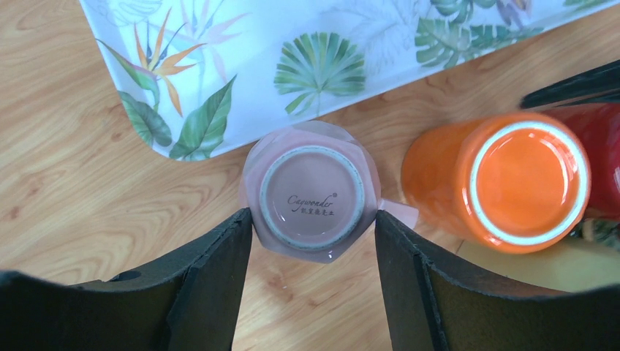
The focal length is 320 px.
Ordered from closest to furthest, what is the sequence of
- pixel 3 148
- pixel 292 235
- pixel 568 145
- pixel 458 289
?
pixel 458 289
pixel 292 235
pixel 568 145
pixel 3 148

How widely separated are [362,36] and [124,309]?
24.5 centimetres

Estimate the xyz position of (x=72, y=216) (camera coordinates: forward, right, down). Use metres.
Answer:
(0.243, -0.189, 0.029)

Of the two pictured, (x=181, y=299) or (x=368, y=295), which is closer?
(x=181, y=299)

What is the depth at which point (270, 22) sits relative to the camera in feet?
0.789

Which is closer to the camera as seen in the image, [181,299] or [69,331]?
[69,331]

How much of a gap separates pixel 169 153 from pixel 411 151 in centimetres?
18.2

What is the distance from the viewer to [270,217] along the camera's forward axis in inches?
5.61

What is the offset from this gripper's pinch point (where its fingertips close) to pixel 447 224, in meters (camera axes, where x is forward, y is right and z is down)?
(0.056, 0.087, 0.012)

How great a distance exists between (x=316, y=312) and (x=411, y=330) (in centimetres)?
18.0

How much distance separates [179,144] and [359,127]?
0.462 feet

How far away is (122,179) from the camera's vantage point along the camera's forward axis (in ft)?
0.801

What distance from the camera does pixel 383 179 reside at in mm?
257

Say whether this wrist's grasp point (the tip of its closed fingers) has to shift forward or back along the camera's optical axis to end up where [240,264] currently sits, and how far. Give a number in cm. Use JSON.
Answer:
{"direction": "back", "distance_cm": 2.6}

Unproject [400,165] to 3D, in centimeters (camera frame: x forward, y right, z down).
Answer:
(25.8, 6.9, -1.1)

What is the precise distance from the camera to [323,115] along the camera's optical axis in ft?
0.821

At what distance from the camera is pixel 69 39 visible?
0.238 m

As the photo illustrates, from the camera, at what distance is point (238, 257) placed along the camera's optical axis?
0.119 m

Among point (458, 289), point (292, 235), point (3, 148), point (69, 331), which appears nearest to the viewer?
point (69, 331)

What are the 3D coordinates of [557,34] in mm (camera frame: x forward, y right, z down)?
(261, 202, -120)

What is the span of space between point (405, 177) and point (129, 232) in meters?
0.221

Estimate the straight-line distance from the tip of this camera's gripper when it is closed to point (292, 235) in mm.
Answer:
13

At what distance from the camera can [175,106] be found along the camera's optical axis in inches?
9.48

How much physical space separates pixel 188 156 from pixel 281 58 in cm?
10.1

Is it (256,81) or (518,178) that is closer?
(518,178)

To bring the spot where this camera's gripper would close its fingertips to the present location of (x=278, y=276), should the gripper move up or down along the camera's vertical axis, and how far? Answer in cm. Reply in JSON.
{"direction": "down", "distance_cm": 6.2}

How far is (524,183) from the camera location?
178 millimetres
